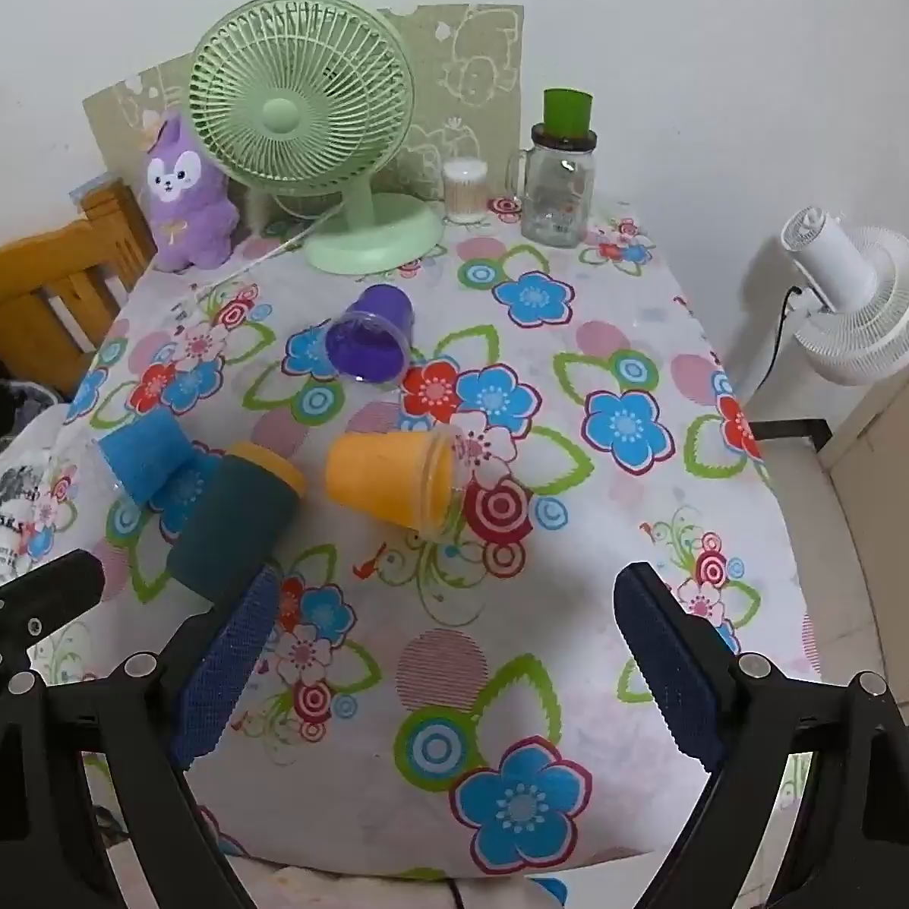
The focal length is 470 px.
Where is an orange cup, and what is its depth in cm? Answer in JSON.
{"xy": [405, 478], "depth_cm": 28.2}
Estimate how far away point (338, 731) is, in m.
0.25
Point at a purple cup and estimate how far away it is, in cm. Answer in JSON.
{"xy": [367, 341], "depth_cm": 43.0}
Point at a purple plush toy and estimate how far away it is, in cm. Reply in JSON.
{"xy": [190, 214], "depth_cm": 47.9}
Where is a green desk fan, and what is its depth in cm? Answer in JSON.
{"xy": [299, 84], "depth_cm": 28.4}
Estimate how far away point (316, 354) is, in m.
0.43
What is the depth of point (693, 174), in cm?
55.1
